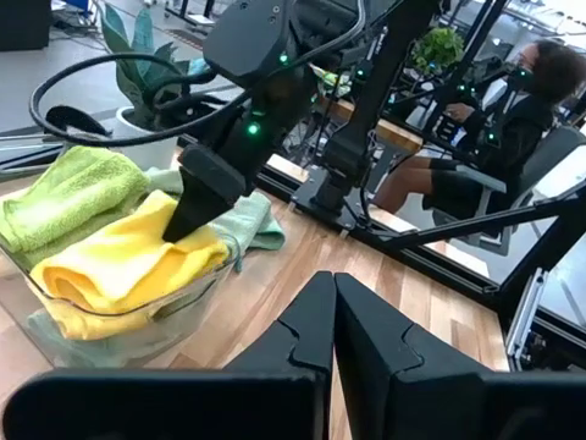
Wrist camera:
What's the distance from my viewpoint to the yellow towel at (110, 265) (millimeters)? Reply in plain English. The yellow towel at (110, 265) lies at roughly 334 millimetres from the camera.
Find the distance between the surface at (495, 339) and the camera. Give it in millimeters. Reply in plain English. Relative to the camera, the surface at (495, 339) sits at a depth of 637 millimetres.
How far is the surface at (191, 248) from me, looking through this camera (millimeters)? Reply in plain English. Along the camera's viewing axis, the surface at (191, 248) is 372 millimetres out.
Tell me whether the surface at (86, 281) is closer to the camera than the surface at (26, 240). yes
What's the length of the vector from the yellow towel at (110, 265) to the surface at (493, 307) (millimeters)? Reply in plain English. The direct distance between the yellow towel at (110, 265) and the surface at (493, 307) works out to 648 millimetres.
